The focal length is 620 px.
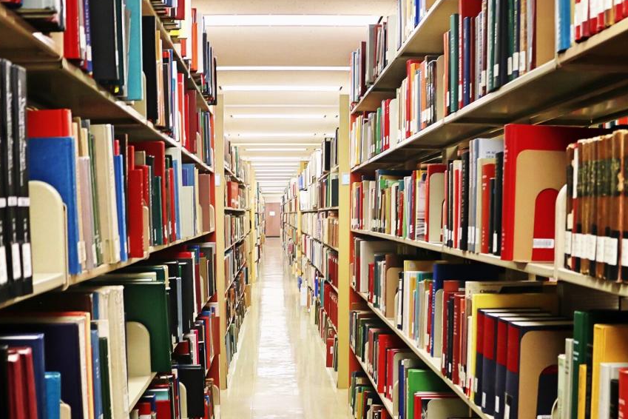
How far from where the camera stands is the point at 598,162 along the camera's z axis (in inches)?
45.4

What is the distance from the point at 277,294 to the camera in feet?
34.7

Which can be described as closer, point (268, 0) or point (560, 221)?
point (560, 221)

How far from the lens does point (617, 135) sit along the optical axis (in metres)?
1.08

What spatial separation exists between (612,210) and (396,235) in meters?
1.92

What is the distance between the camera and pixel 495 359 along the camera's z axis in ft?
5.37

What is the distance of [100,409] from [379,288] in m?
2.27

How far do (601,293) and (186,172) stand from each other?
6.72ft

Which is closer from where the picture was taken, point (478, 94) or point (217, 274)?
point (478, 94)

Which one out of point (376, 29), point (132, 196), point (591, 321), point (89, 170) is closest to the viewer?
point (591, 321)

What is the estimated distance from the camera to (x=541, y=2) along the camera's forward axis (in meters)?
1.52

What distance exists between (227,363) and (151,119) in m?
3.30

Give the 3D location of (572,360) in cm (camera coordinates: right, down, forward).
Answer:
(52, 31, 125)

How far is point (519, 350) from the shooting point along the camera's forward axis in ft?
4.97

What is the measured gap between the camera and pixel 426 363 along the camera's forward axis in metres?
2.53

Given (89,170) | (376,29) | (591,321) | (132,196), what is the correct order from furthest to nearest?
1. (376,29)
2. (132,196)
3. (89,170)
4. (591,321)

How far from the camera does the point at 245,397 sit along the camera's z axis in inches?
187

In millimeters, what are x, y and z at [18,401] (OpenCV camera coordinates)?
(-469, 304, 951)

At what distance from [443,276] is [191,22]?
6.64ft

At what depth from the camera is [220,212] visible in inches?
185

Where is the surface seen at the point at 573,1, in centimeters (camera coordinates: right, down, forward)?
(51, -41, 127)

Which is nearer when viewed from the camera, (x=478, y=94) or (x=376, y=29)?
(x=478, y=94)

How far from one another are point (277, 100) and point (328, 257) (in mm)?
2204
